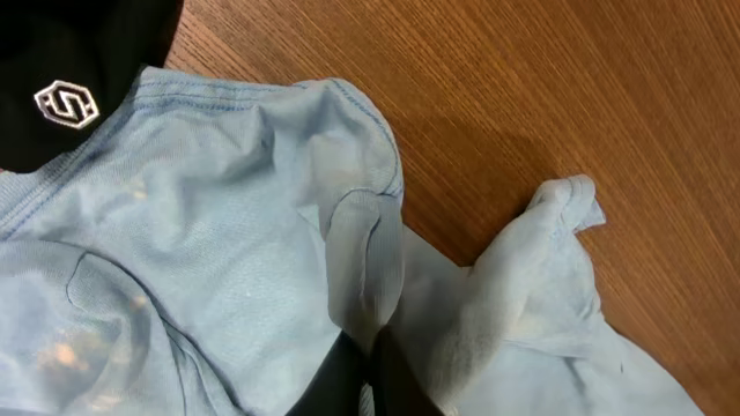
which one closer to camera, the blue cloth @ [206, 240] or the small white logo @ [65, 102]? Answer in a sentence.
The closer one is the small white logo.
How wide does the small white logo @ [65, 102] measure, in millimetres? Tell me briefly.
Looks like 17 mm.
